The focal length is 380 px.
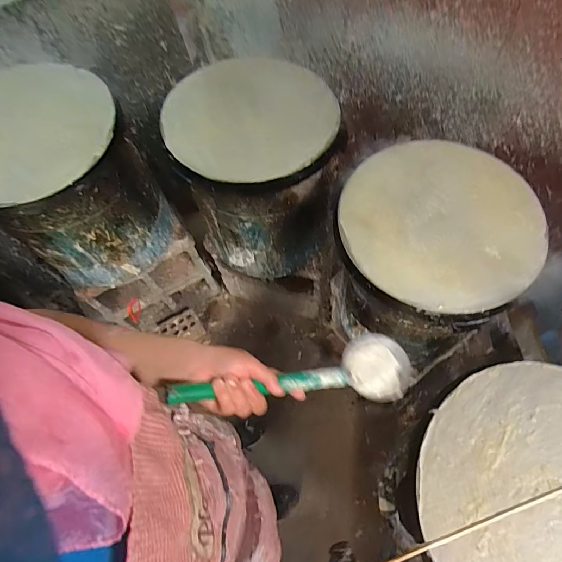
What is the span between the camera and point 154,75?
1352 mm

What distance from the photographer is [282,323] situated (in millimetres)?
1521

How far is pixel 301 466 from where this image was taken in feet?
4.074

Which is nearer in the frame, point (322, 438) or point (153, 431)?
point (153, 431)

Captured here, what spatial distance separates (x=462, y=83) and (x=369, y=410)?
1.055m

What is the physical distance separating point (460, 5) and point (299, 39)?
452 millimetres

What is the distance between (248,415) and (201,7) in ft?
4.404

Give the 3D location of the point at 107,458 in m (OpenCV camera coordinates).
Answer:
(-0.102, 0.106, 0.233)

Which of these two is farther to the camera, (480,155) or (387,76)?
(387,76)

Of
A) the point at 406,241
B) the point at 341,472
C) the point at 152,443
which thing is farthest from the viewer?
the point at 341,472

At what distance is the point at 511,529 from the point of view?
0.468 metres

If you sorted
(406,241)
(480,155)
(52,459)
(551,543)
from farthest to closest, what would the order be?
(480,155), (406,241), (551,543), (52,459)

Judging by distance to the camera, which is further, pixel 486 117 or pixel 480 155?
pixel 486 117

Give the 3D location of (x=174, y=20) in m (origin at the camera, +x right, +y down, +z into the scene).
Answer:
(-0.313, -0.784, 1.256)

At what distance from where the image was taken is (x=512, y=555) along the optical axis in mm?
459

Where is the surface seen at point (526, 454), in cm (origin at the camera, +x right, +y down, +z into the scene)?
(35.7, 25.2, 50.7)

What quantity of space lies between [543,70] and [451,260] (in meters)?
0.580

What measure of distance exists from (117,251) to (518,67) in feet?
3.566

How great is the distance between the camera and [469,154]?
0.784m

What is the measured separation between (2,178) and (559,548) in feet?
3.920

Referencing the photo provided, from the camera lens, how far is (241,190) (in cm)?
81.5

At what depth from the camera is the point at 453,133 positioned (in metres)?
1.102

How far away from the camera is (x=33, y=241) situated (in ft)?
3.193
